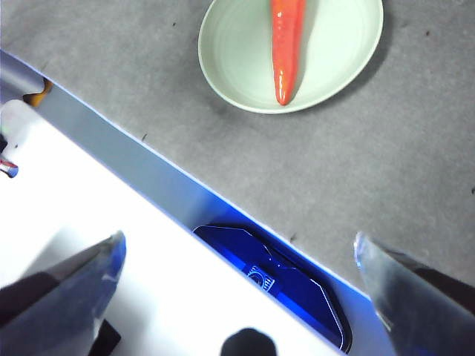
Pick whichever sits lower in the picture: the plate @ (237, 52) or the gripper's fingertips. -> the gripper's fingertips
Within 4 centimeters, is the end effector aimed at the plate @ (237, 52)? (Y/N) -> N
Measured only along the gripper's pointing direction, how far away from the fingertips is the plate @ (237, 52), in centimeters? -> 30.8 centimeters
